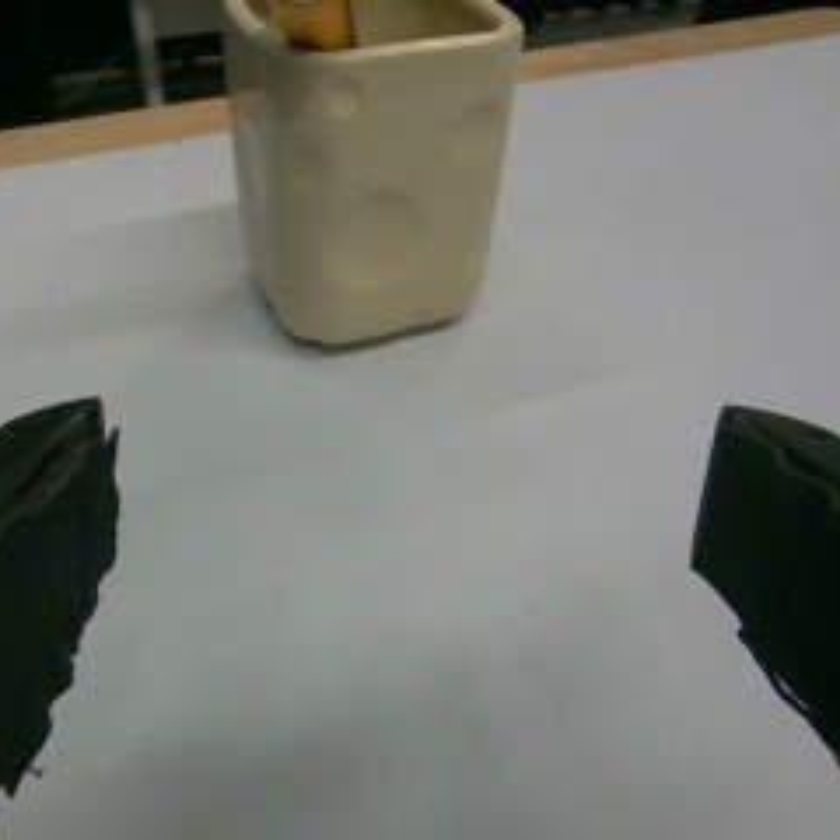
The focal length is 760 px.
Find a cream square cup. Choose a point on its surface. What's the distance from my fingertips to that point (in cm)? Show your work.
Where the fingertips would meet: pixel (400, 471), depth: about 11.4 cm
Cream square cup: pixel (369, 124), depth: about 22.1 cm
Ahead = object depth - fingertip depth = 22.1 - 11.4 = 10.7 cm
Right of the fingertips: about 0.0 cm
Down from the fingertips: about -9.4 cm
Straight-line distance = sqrt(ahead^2 + right^2 + down^2) = sqrt(10.7^2 + 0.0^2 + (-9.4)^2) = 14.2 cm
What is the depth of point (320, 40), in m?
0.210
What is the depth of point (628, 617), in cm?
20.5
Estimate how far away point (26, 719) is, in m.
0.073
